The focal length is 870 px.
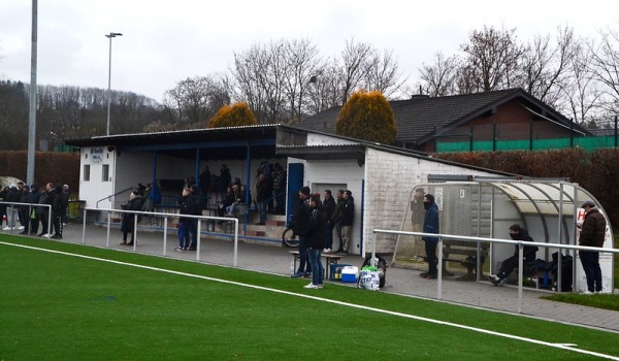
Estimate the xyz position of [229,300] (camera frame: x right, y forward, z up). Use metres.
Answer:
(-1.34, 14.62, -2.01)

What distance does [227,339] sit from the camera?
10.6 m

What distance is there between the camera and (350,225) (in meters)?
26.1

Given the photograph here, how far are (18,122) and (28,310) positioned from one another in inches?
2359

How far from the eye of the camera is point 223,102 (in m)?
69.7

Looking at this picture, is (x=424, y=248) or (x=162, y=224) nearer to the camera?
(x=424, y=248)

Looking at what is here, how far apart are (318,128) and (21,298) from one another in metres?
35.6

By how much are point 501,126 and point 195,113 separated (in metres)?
43.9

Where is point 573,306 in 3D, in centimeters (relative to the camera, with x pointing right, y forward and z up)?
(456, 1514, -219)

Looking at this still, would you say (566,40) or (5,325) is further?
(566,40)

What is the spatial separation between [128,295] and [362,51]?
51970 mm

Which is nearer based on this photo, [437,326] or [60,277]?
[437,326]

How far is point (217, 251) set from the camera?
77.3 ft

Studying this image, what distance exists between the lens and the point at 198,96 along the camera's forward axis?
74.7 meters

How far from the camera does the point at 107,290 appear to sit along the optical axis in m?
15.5

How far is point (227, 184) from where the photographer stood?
1419 inches

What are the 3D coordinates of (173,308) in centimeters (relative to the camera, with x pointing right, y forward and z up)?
(-208, 1339, -197)

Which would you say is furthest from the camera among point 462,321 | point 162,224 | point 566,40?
point 566,40

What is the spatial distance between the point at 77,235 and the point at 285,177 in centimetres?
765

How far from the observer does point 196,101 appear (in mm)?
73562

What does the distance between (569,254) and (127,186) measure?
2722 centimetres

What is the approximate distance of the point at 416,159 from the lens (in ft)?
85.8

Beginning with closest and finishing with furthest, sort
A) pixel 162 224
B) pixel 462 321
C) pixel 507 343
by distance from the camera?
pixel 507 343 < pixel 462 321 < pixel 162 224
